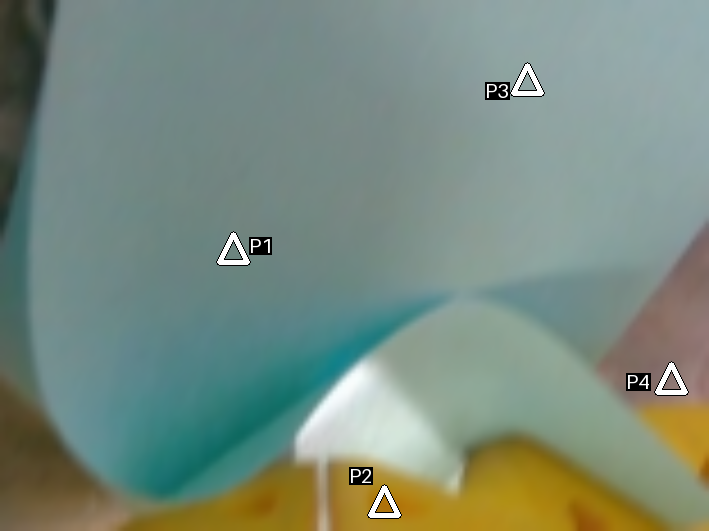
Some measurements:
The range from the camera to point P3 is 3 inches.
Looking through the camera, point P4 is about 7 inches away.
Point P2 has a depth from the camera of 3 inches.
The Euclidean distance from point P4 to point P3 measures 4 inches.
